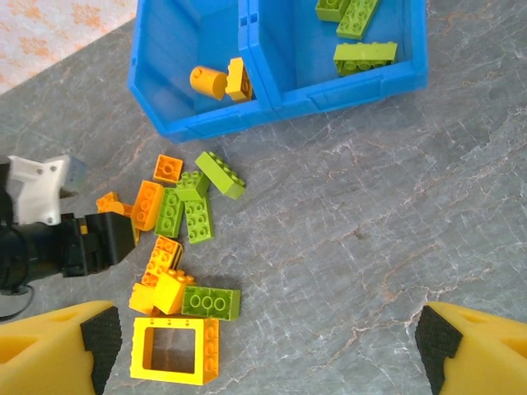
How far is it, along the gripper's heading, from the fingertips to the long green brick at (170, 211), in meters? 0.302 meters
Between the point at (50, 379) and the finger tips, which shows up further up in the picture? the finger tips
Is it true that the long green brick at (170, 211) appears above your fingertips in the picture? yes
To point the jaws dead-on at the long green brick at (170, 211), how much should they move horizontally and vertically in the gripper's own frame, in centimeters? 12.7 centimeters to the left; 13.3 centimeters down
